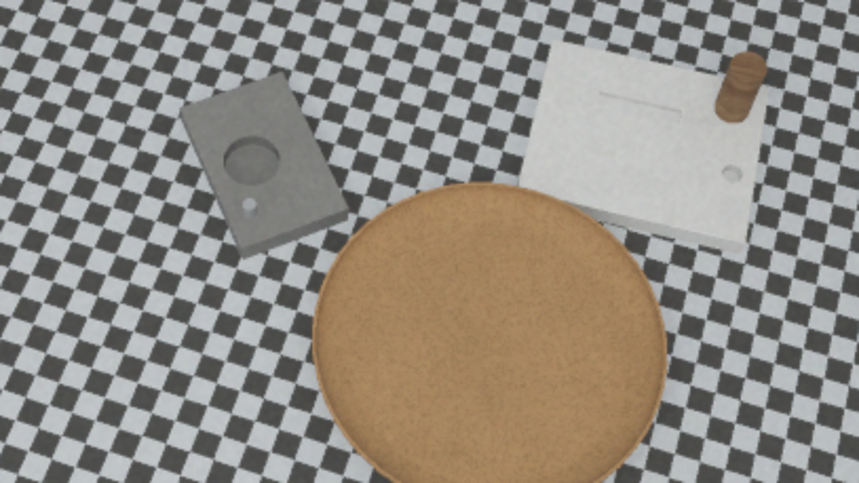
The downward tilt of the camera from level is 63°.
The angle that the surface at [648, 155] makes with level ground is 0°.
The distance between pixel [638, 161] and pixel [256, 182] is 7 inches.
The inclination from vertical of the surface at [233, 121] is 90°.
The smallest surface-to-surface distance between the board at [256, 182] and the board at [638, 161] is 3 inches.
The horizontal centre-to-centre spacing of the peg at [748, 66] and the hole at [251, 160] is 9 inches.
